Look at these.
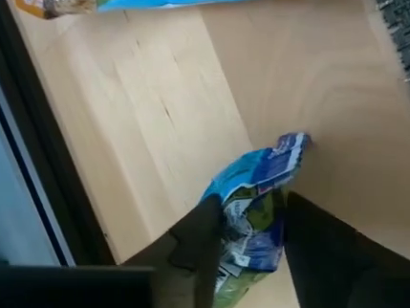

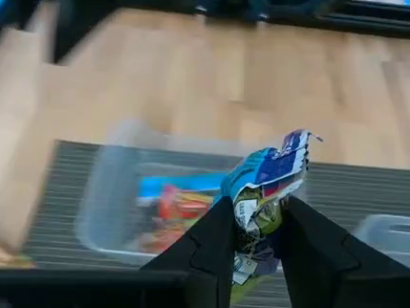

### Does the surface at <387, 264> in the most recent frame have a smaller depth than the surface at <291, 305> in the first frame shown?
yep

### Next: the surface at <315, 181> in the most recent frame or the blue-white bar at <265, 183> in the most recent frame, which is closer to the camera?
blue-white bar at <265, 183> in the most recent frame

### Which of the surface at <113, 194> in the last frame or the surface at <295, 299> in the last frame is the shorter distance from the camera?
surface at <295, 299> in the last frame

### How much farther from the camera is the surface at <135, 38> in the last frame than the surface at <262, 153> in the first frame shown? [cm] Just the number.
42.0

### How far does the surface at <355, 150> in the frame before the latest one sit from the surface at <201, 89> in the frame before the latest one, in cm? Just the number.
5.5

